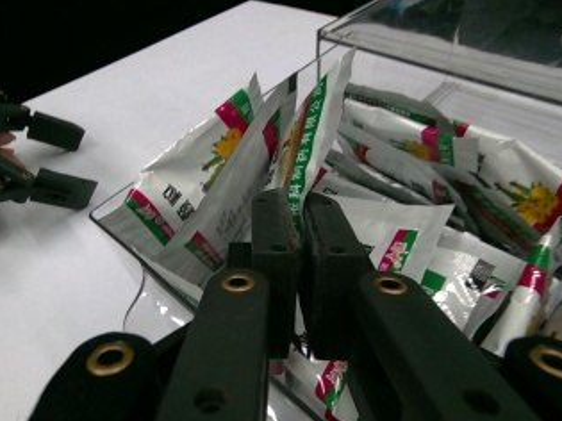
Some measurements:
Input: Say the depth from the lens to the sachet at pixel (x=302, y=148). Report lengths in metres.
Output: From the lens, the sachet at pixel (x=302, y=148) is about 0.117 m away.
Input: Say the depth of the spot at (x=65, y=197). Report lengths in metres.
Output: From the lens, the spot at (x=65, y=197) is about 0.258 m away.
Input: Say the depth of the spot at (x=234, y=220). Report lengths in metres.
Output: From the lens, the spot at (x=234, y=220) is about 0.157 m away.
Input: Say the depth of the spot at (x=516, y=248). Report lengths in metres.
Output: From the lens, the spot at (x=516, y=248) is about 0.165 m away.
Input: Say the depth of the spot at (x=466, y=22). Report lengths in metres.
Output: From the lens, the spot at (x=466, y=22) is about 0.321 m away.
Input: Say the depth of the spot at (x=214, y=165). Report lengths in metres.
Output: From the lens, the spot at (x=214, y=165) is about 0.153 m away.
